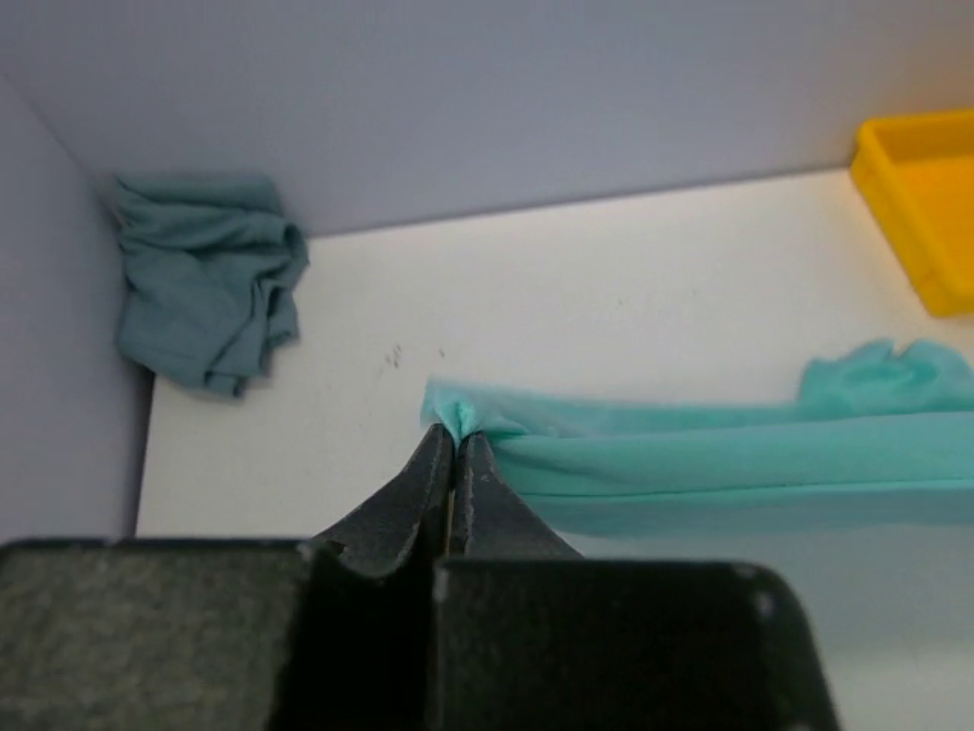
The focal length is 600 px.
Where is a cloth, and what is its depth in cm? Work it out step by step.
Location: (215, 255)
Edge pixels: (208, 390), (211, 178)
Span in the image = √((211 - 208)² + (390 - 178)²) = 212 px
Actual span ≈ 21.4 cm
Depth = focal length · actual span / span in the image = 600 · 21.4 / 212 = 60.6 cm
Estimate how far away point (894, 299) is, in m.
0.628
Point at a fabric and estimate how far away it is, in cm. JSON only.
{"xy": [901, 396], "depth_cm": 55.0}
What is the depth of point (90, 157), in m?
0.557
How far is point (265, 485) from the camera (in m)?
0.552
